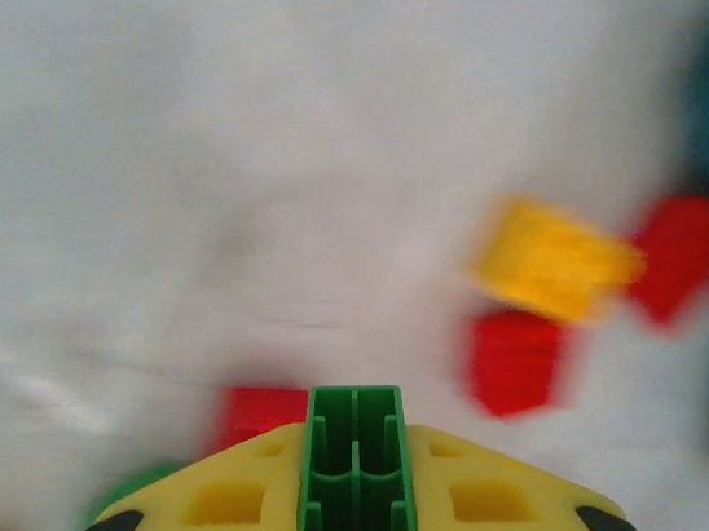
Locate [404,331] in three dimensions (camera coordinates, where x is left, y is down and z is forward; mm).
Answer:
(-17, 23, 177)

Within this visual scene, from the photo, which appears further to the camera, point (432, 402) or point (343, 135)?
point (432, 402)

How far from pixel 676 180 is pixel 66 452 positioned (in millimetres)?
238

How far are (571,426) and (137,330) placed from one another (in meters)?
0.19

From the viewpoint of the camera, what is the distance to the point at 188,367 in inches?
5.89

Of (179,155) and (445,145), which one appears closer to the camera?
(179,155)

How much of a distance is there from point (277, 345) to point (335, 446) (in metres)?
0.07

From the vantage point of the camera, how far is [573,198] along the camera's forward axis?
186 mm

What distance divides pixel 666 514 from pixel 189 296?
12.55 inches

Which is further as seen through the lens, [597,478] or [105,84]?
[597,478]

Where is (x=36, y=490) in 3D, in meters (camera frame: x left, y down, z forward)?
(0.091, 0.065, 0.145)

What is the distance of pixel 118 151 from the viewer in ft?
0.40

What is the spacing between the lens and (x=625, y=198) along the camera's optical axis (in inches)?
7.73

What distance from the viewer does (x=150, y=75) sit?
0.393ft

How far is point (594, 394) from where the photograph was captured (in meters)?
0.23

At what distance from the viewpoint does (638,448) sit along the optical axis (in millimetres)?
265

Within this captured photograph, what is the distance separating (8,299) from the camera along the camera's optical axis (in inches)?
4.90

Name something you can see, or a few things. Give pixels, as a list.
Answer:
- green brick (355, 468)
